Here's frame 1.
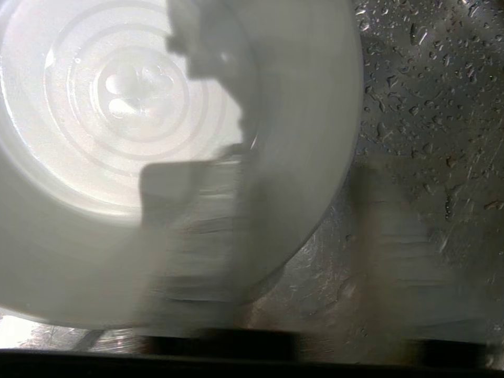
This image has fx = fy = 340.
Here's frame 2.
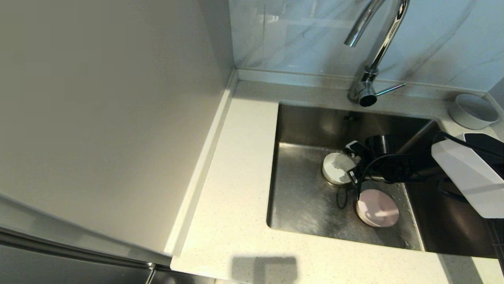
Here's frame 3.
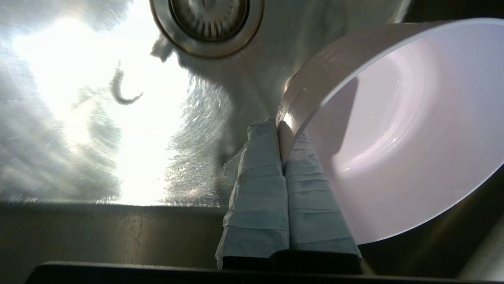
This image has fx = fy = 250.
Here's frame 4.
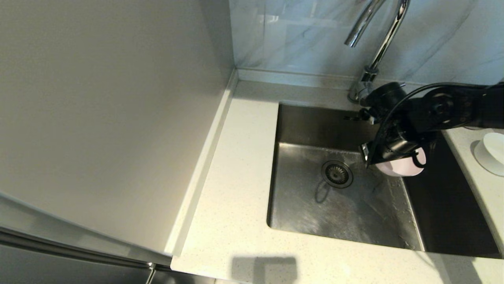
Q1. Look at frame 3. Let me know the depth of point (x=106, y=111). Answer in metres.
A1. 0.309

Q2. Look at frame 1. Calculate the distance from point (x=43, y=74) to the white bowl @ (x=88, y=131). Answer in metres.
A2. 0.024

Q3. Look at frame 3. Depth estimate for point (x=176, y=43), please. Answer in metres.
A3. 0.296

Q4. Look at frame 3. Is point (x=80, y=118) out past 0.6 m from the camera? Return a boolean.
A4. false

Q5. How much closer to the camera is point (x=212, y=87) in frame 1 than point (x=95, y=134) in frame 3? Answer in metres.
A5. 0.184

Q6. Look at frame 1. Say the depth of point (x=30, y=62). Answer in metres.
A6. 0.121

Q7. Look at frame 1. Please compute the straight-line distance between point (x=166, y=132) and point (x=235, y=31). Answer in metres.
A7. 0.045

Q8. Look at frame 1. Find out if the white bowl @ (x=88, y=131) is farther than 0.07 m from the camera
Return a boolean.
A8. true

